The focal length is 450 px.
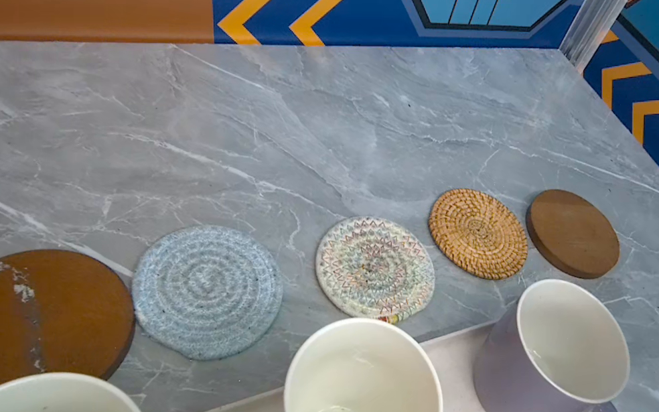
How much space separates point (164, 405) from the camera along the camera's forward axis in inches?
12.00

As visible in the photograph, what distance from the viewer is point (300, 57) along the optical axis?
57.3 centimetres

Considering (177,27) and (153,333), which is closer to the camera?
(153,333)

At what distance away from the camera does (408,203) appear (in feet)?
1.493

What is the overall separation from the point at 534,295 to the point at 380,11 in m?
0.443

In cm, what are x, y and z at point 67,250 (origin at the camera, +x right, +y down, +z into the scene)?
(-18.5, 3.4, 36.7)

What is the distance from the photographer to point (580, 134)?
23.39 inches

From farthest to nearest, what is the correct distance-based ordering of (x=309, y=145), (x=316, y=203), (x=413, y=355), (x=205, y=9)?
(x=205, y=9), (x=309, y=145), (x=316, y=203), (x=413, y=355)

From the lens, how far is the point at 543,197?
480 mm

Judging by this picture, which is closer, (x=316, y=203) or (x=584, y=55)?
(x=316, y=203)

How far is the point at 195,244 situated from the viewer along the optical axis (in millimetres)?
379

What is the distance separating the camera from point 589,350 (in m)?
0.303

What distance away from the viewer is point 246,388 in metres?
0.317

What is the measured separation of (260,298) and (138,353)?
3.43 inches

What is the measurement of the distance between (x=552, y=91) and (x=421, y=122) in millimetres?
255

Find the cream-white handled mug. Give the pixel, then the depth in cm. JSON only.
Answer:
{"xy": [361, 405], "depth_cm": 29.3}

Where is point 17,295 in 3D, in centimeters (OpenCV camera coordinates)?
(-19.7, 5.8, 32.9)

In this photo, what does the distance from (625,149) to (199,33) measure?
570mm
